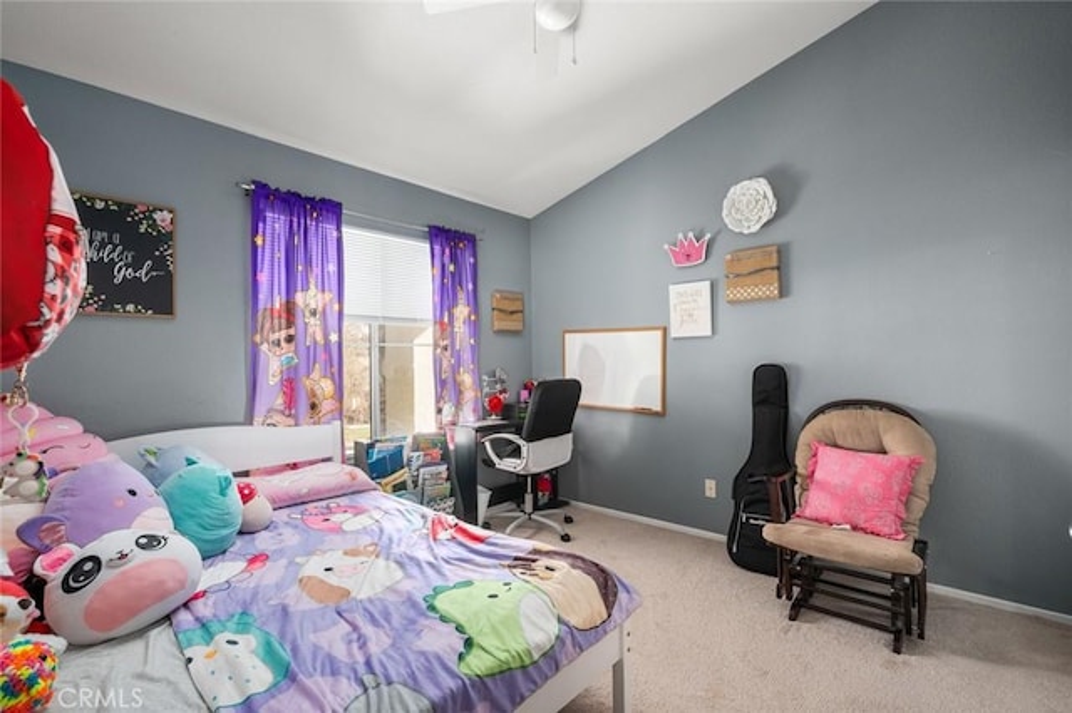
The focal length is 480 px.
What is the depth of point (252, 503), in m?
2.109
